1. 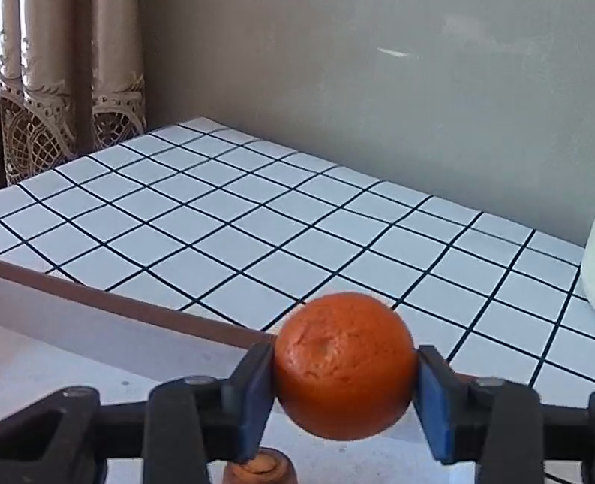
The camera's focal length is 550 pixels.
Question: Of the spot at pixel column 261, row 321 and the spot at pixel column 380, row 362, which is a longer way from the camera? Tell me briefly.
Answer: The spot at pixel column 261, row 321, I'd say.

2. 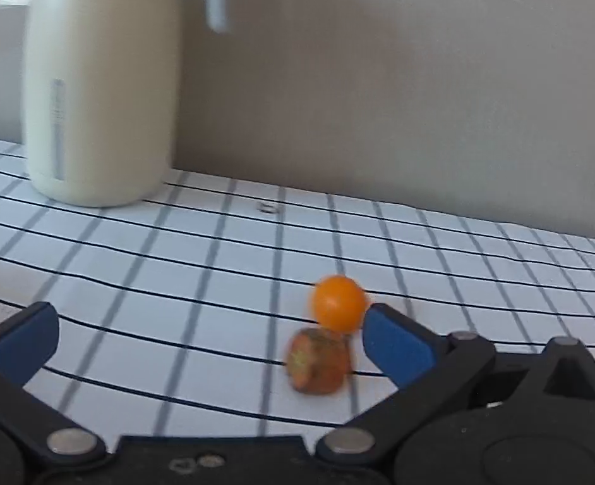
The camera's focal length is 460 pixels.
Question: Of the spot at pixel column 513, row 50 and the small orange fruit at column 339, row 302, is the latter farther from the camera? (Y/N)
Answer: N.

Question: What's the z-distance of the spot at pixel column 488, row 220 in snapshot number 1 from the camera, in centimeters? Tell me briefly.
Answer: 44.7 centimetres from the camera.

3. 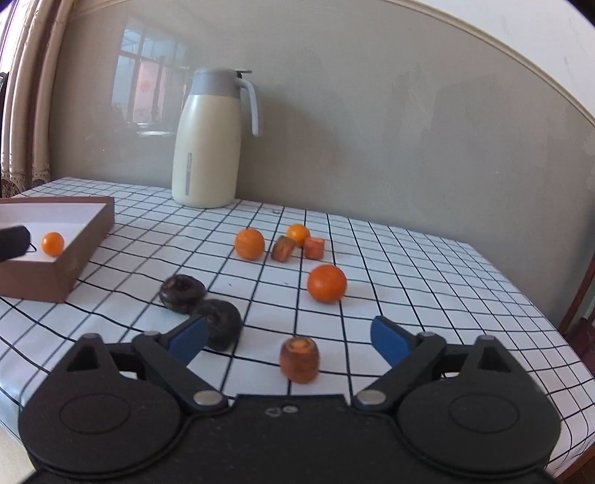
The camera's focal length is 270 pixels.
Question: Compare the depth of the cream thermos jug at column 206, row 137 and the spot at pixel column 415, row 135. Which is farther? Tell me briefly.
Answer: The spot at pixel column 415, row 135 is further away.

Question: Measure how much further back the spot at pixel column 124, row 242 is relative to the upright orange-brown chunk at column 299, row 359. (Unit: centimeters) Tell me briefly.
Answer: The spot at pixel column 124, row 242 sits 16.0 centimetres further back.

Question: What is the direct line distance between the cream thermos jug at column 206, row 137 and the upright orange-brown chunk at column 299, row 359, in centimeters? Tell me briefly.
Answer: About 42.6 centimetres, straight-line.

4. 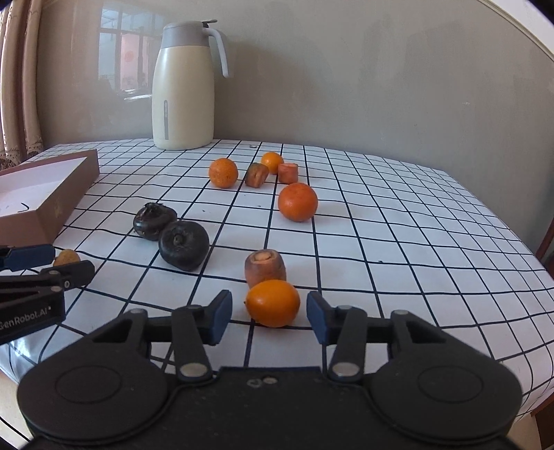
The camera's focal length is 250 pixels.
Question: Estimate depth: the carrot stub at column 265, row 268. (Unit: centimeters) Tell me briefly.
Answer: Estimated at 17.7 centimetres.

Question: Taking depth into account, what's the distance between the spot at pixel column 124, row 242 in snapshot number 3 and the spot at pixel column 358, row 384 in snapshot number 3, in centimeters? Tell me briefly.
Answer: About 35.0 centimetres.

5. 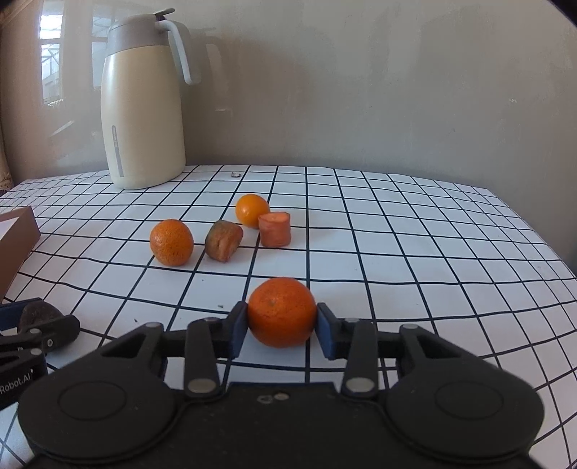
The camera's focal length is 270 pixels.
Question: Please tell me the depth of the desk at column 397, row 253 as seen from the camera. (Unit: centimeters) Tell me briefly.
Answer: 24.9 centimetres.

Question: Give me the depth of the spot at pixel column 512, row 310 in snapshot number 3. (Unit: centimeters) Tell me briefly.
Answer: The spot at pixel column 512, row 310 in snapshot number 3 sits about 33.7 centimetres away.

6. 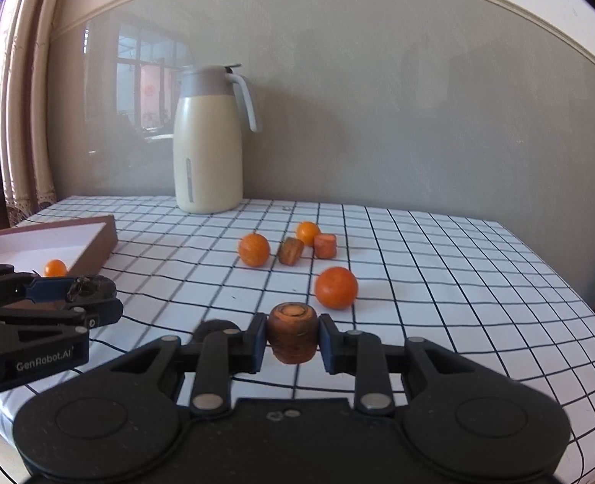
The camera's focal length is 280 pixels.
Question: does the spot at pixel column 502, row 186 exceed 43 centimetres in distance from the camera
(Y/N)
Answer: Y.

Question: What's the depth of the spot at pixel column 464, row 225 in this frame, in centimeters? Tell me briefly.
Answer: It's 52.6 centimetres away.

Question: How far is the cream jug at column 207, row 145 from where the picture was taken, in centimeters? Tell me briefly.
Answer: Estimated at 46.3 centimetres.

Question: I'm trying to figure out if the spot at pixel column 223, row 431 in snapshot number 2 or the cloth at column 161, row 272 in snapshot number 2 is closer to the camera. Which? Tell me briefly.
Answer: I'd say the spot at pixel column 223, row 431 in snapshot number 2.

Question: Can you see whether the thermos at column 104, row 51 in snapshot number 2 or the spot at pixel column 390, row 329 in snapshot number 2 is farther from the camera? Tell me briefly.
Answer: The thermos at column 104, row 51 in snapshot number 2, by depth.

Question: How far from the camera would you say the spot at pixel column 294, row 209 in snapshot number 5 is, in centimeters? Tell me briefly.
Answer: It's roughly 31.9 centimetres from the lens.

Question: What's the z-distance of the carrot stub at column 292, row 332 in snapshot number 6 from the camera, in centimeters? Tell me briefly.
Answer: Roughly 12.7 centimetres.

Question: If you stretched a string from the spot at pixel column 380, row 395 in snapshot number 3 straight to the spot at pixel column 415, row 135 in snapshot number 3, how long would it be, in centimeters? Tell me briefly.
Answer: 63.4 centimetres or so.

